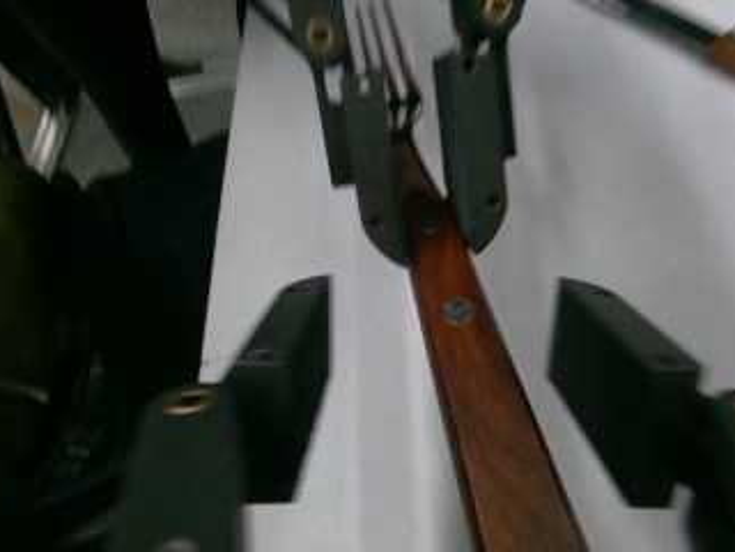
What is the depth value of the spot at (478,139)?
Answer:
Approx. 10.0cm.
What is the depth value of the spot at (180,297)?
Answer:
Approx. 26.4cm.
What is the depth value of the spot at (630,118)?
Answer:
Approx. 18.5cm.
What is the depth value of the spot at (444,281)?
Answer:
Approx. 10.0cm.
